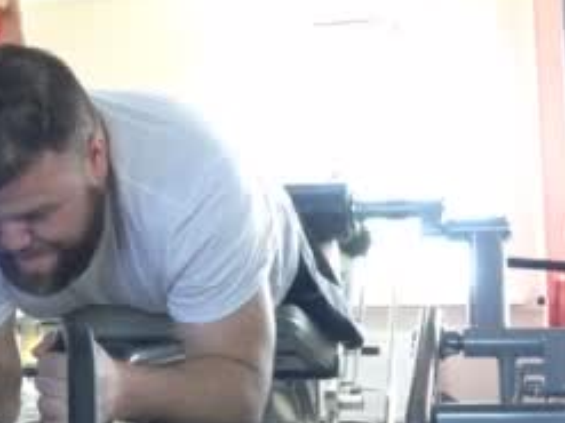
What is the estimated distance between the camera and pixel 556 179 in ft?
16.5

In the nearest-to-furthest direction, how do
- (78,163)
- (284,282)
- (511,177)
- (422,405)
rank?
(78,163) < (284,282) < (422,405) < (511,177)

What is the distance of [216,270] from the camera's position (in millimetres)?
1007

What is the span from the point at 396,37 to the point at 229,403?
4625 mm

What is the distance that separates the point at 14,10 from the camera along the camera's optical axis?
1745mm

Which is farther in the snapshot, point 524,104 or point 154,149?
point 524,104

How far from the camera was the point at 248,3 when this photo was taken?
5639mm

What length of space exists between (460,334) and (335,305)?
2.12 feet

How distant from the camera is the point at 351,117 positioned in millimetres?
5370

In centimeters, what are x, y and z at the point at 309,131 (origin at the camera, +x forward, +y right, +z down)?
(539, 12, -37)

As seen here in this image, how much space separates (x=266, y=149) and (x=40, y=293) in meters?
4.37

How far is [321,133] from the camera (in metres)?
5.37

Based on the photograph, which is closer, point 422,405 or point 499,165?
point 422,405

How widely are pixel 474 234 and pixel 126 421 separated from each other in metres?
1.72

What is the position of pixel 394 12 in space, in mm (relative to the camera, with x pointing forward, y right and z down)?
(5448, 512, -919)

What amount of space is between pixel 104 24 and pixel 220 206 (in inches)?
192

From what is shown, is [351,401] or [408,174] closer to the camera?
[351,401]

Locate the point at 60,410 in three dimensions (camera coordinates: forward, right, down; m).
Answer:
(0.78, -0.15, 0.13)

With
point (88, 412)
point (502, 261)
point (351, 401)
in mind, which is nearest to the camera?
point (88, 412)

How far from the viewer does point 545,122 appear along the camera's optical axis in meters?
5.02

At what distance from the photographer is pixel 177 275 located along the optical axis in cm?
104

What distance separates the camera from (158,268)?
3.51ft

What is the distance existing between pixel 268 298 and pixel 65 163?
232 mm
